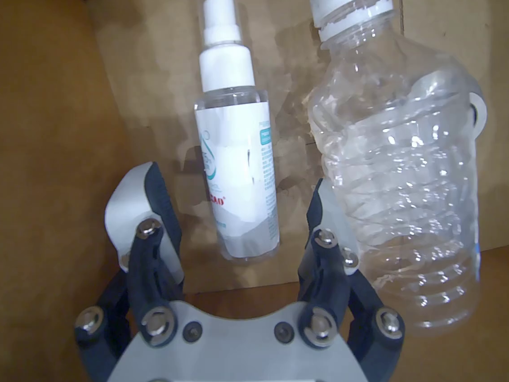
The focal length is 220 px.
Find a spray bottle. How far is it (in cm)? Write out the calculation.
Location: (237, 158)
Opposite edges: (197, 128), (269, 116)
Span in pixels = sqrt((269 - 197)**2 + (128 - 116)**2) = 73 px
Real span ~ 3.5 cm
Distance = focal length * real span / span in pixels = 220 * 3.5 / 73 = 10.5 cm
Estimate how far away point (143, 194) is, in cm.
8.8
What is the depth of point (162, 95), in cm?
13.1
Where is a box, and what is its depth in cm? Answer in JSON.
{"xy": [27, 119], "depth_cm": 7.7}
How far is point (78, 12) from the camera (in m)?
0.107
